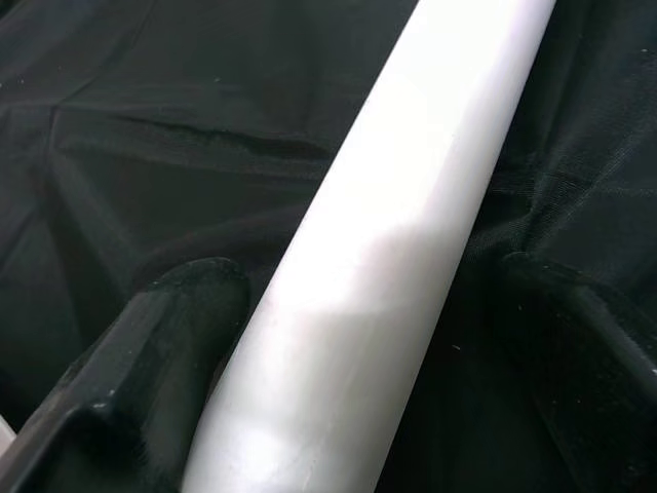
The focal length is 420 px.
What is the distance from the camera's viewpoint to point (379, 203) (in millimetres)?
89

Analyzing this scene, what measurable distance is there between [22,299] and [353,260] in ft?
0.52

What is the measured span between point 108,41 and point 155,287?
0.22 meters

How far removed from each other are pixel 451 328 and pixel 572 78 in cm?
7.7

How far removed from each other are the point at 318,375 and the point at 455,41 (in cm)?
8.5

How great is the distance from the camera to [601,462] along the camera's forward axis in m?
0.06

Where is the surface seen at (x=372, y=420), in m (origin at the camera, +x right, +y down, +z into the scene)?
(0.007, 0.032, 0.076)

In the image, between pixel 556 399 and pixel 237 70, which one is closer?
pixel 556 399

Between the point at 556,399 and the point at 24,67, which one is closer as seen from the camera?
the point at 556,399

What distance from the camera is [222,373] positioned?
0.09 metres

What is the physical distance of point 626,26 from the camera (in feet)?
0.37

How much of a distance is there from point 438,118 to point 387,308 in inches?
1.78

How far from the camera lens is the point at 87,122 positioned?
0.20m

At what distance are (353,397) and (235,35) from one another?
0.16 meters

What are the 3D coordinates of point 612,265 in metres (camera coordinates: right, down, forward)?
(0.063, 0.004, 0.094)

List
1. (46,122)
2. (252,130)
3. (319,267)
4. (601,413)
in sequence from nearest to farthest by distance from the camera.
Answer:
(601,413)
(319,267)
(252,130)
(46,122)

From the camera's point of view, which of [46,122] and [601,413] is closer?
[601,413]

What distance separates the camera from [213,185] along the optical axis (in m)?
0.14

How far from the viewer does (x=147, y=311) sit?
6.7cm

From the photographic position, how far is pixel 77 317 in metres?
0.15

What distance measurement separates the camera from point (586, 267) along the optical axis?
3.77 inches

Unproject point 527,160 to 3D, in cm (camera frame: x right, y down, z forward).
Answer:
(5.2, -2.2, 11.0)

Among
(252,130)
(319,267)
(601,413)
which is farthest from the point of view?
(252,130)
